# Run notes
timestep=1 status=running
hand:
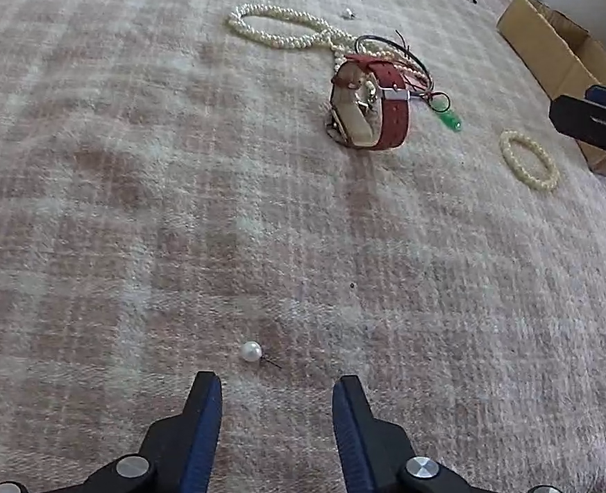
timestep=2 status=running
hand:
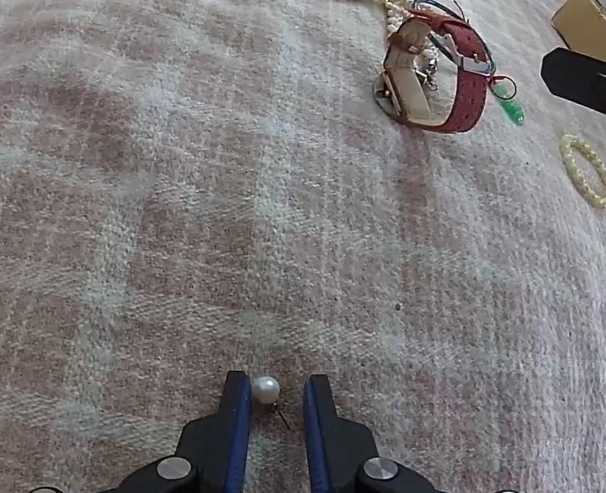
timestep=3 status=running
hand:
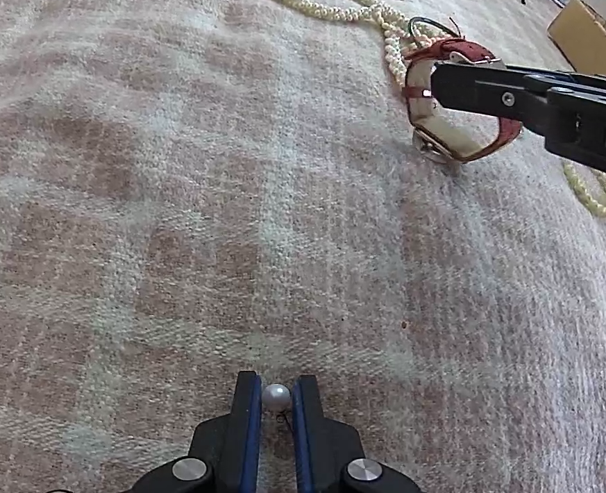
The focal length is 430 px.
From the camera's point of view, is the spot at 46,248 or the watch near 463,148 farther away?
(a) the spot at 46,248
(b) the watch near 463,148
b
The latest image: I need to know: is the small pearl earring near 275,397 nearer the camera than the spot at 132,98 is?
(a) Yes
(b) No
a
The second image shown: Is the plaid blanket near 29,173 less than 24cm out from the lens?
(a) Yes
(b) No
a
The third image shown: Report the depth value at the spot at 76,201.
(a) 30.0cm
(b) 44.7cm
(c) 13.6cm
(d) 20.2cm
c
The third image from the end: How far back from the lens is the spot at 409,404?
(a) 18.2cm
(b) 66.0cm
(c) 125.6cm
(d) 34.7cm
a
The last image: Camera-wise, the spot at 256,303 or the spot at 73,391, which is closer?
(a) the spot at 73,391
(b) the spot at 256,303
a
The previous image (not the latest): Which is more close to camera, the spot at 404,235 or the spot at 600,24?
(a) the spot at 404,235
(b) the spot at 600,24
a
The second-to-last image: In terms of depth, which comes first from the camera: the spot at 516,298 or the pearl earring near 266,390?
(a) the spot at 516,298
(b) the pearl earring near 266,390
b
